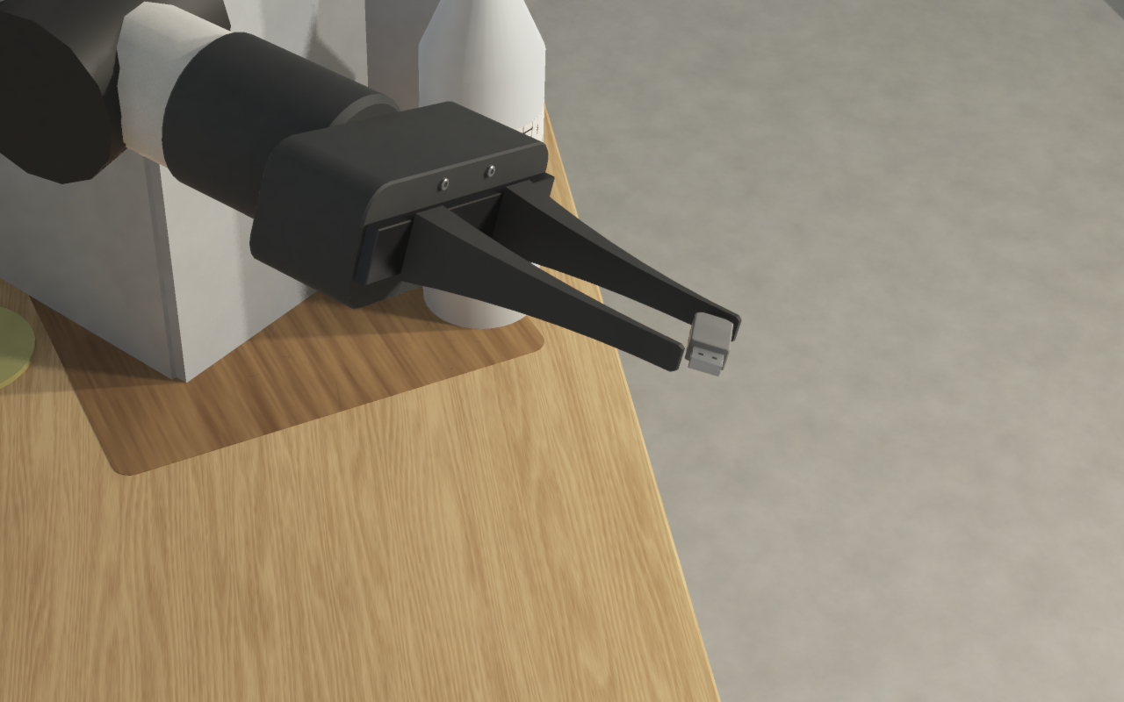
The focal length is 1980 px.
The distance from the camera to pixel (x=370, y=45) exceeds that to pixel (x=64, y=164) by 549 millimeters.
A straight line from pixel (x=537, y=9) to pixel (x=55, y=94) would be 2514 millimeters long.
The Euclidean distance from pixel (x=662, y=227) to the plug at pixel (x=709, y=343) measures 2115 millimeters.
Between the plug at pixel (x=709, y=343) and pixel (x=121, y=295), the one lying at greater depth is pixel (x=121, y=295).
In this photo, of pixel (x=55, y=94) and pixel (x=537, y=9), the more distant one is pixel (x=537, y=9).
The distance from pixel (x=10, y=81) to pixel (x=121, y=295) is 382 millimeters.
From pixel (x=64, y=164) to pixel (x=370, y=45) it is 571 millimeters.
